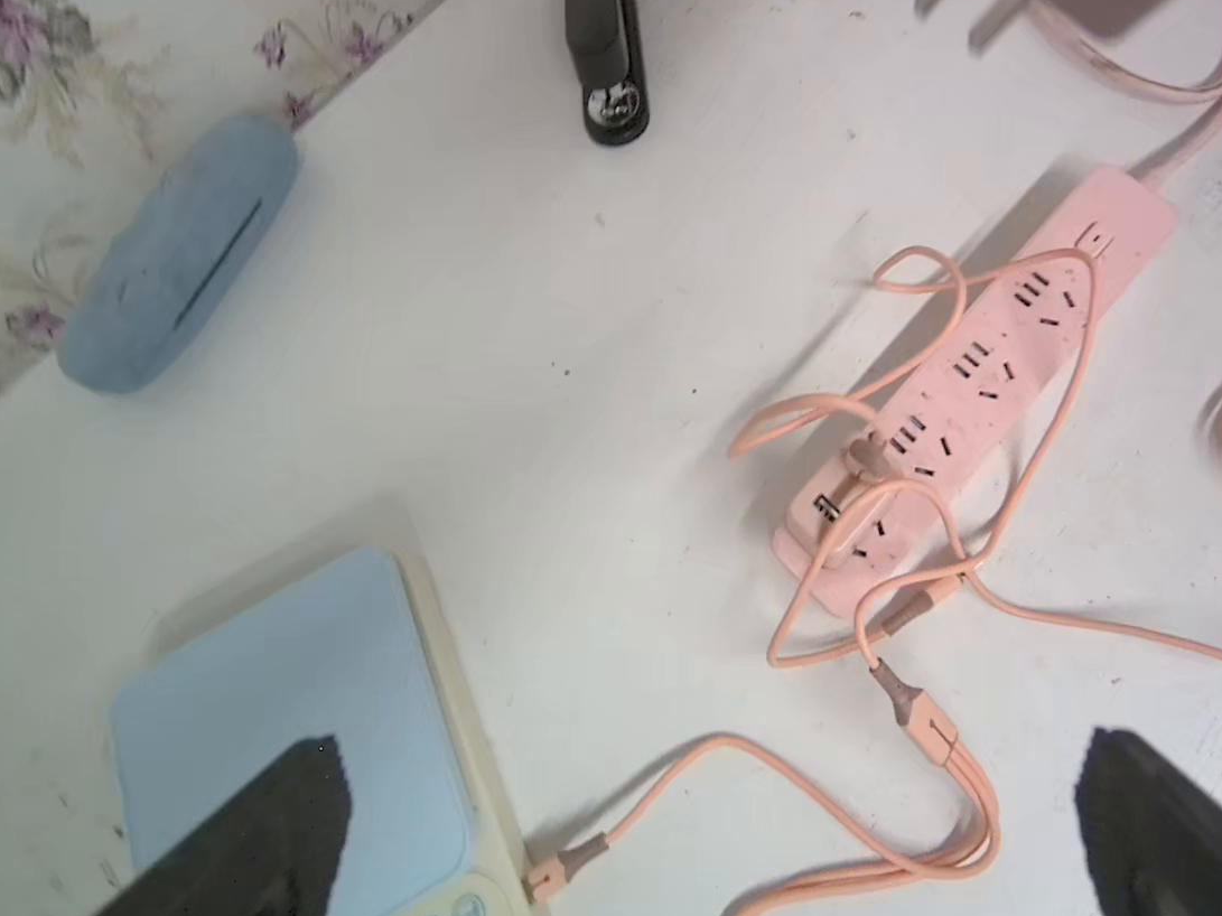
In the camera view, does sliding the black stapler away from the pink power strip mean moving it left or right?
left
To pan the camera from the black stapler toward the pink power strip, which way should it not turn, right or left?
left
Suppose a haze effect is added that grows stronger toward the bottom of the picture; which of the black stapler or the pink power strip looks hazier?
the pink power strip
